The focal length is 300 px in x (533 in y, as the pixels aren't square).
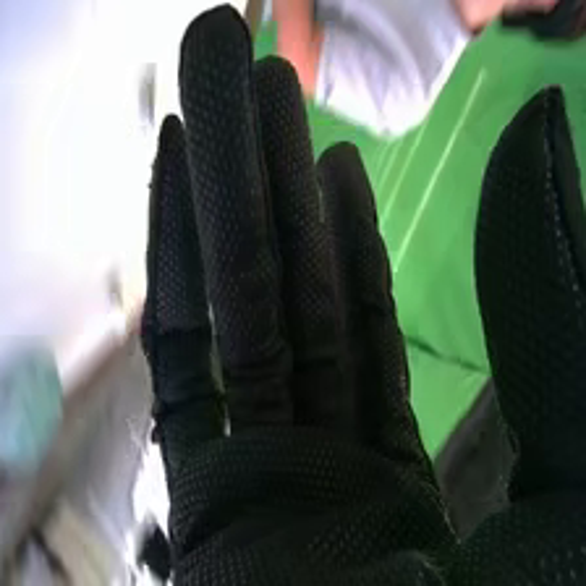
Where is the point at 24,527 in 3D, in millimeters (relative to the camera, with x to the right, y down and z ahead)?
(-1582, 776, 1716)

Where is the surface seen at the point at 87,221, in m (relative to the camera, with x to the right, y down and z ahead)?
(-0.155, -0.029, 0.219)

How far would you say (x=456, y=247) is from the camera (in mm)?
1199

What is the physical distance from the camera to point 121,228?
0.851 feet

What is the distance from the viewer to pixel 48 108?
0.160 metres

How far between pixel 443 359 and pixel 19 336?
1.351 m

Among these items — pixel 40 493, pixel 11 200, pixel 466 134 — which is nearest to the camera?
pixel 11 200

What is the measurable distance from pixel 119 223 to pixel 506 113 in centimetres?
130.2

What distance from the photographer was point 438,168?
1164mm

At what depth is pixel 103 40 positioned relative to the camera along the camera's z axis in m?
0.175

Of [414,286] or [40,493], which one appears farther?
[40,493]

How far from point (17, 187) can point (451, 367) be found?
1387 mm

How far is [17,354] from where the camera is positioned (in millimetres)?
207

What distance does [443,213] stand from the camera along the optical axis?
1.191 m

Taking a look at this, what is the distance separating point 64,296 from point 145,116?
0.101 metres

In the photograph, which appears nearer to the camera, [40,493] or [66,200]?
[66,200]

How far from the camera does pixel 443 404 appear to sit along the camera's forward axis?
129.0 cm

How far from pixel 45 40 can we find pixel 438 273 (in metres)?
1.299

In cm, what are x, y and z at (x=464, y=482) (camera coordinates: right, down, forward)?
(75.8, 48.6, 132.0)

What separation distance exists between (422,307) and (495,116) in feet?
1.594

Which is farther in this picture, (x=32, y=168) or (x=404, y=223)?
(x=404, y=223)

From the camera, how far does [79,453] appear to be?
1.970 metres

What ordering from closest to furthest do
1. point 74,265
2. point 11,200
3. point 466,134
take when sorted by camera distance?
1. point 11,200
2. point 74,265
3. point 466,134
